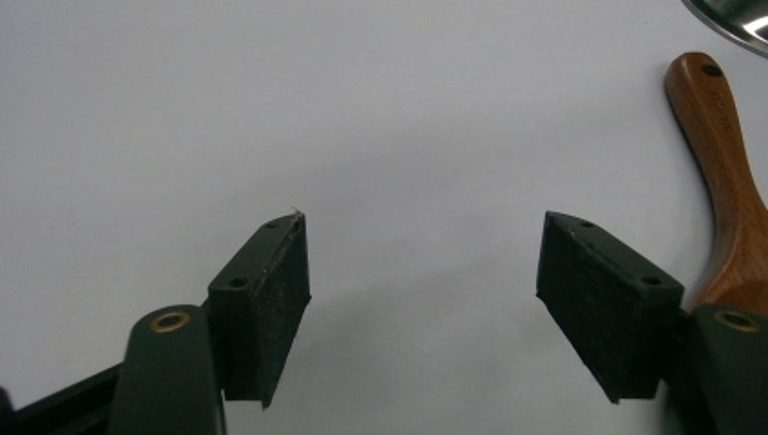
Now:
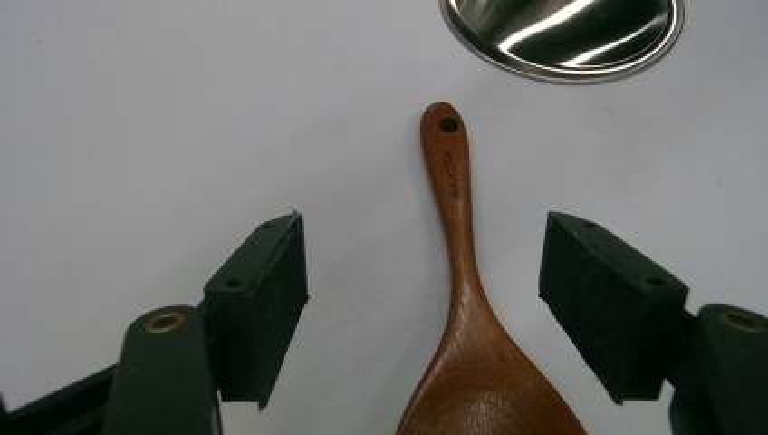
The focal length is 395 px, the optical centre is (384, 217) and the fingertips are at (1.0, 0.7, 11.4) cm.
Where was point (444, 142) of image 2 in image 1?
[708, 83]
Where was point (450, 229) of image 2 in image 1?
[725, 156]
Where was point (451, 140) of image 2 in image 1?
[716, 83]
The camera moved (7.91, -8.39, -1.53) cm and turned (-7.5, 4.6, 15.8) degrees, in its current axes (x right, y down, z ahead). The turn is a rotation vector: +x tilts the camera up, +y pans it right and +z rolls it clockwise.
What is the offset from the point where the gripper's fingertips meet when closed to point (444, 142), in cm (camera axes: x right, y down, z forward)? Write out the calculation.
In image 1: (708, 83)
Lens distortion: small
Without the rotation = (708, 83) rotated by (7.5, -4.6, -15.8) degrees = (623, -49)
Parallax in y = -49 − 142 = -191 px
Pixels from centre = -49 − 217 = -266 px
Depth = (focal length × move down − pixels from centre × move ahead) ÷ parallax = (395 × (-8.39) − (-266) × (-1.53)) ÷ (-191) = (-3314.05 − 406.98) ÷ (-191) = -3721.03 ÷ (-191) = 19.5 cm
Right of the camera = (x − centre x) × depth ÷ focal length = (444 − 384) × 19.5 ÷ 395 = 3.0 cm
Down from the camera = (y − centre y) × depth ÷ focal length = (142 − 217) × 19.5 ÷ 395 = -3.7 cm
Offset = (right, down, depth) − fingertips = (3.0, -3.7, 19.5) − (1.0, 0.7, 11.4) = (2.0, -4.4, 8.1) cm
Would the fingertips close on that exact spot? no
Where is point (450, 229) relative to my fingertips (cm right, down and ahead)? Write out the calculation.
In image 1: (725, 156)
Lens distortion: small
Without the rotation = (725, 156) rotated by (7.5, -4.6, -15.8) degrees = (651, 22)
Parallax in y = 22 − 229 = -207 px
Pixels from centre = 22 − 217 = -195 px
Depth = (focal length × move down − pixels from centre × move ahead) ÷ parallax = (395 × (-8.39) − (-195) × (-1.53)) ÷ (-207) = (-3314.05 − 298.35) ÷ (-207) = -3612.4 ÷ (-207) = 17.5 cm
Right of the camera = (x − centre x) × depth ÷ focal length = (450 − 384) × 17.5 ÷ 395 = 2.9 cm
Down from the camera = (y − centre y) × depth ÷ focal length = (229 − 217) × 17.5 ÷ 395 = 0.5 cm
Offset = (right, down, depth) − fingertips = (2.9, 0.5, 17.5) − (1.0, 0.7, 11.4) = (1.9, -0.2, 6.1) cm
Would the fingertips close on that exact spot? no
